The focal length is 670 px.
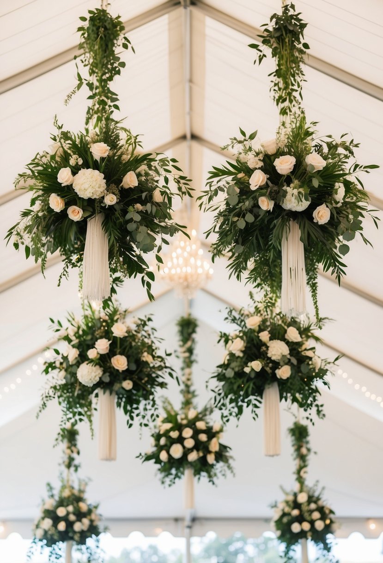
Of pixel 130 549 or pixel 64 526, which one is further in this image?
pixel 130 549

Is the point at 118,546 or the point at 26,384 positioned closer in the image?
the point at 26,384

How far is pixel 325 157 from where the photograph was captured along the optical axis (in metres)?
3.17

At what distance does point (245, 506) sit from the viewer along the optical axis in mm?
11016

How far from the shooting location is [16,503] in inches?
422

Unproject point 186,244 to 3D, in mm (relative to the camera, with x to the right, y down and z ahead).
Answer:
(-63, -460, 8258)

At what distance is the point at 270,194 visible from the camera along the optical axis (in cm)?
318

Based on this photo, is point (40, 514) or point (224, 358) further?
point (40, 514)

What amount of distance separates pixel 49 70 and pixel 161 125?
220 centimetres

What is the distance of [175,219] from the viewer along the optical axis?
8656 mm

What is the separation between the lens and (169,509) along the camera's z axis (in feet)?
36.7

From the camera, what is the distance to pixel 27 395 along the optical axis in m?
9.96

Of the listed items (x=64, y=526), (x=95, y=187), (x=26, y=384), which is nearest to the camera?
(x=95, y=187)

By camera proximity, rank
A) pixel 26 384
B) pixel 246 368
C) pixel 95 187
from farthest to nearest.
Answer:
pixel 26 384, pixel 246 368, pixel 95 187

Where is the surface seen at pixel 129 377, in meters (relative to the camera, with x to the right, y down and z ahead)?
(-0.47, 0.73, 5.10)

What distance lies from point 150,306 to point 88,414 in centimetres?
589

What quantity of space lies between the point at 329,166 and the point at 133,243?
3.31 ft

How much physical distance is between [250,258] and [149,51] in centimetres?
289

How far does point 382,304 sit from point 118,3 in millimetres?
4100

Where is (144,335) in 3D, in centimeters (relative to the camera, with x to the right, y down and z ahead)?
(-38, 44, 549)

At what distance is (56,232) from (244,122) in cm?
345

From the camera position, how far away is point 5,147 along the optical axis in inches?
208

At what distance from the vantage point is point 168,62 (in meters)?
6.05
